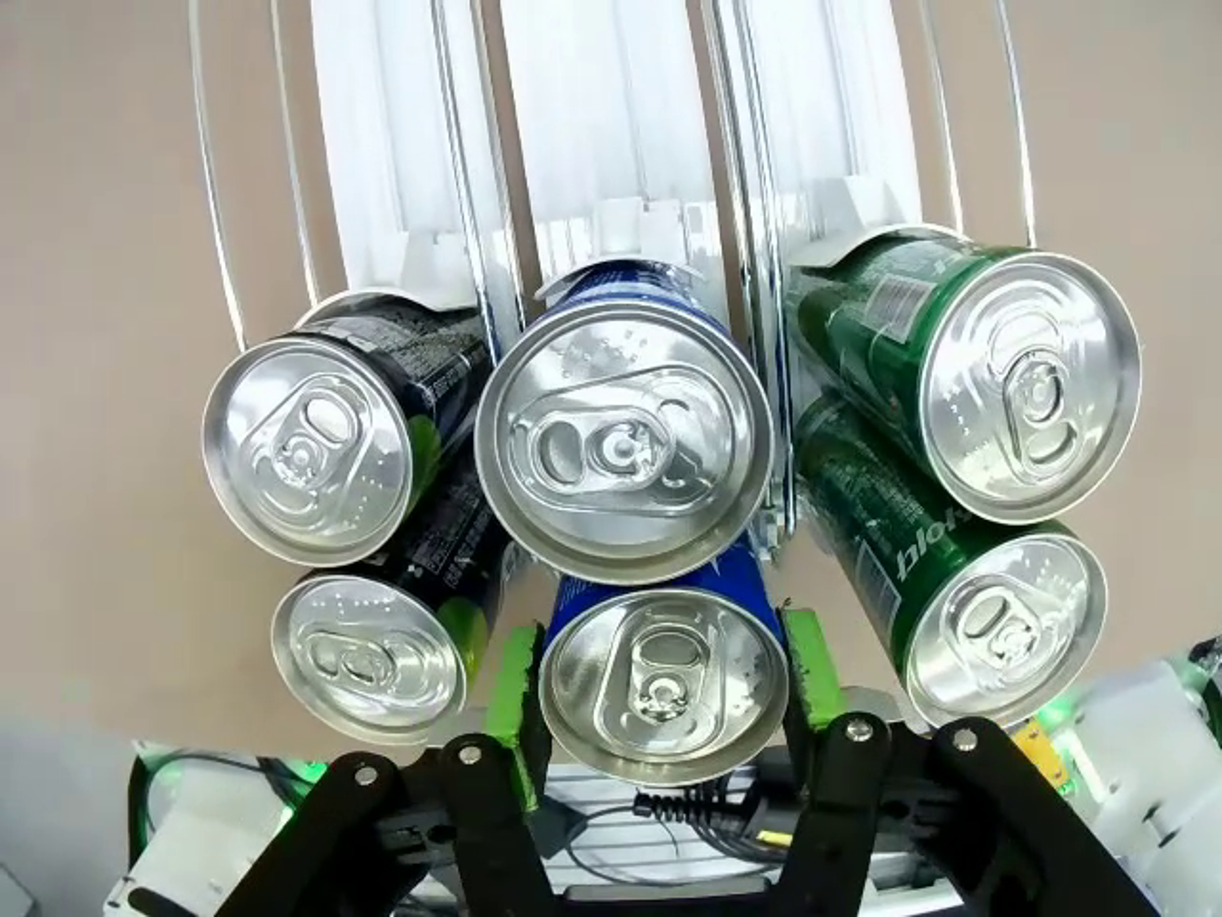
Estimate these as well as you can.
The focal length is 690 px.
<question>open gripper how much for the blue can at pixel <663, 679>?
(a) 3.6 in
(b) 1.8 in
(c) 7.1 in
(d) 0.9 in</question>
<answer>(b) 1.8 in</answer>
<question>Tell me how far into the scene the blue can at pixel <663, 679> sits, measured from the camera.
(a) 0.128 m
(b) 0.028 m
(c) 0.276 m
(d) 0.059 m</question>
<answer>(a) 0.128 m</answer>
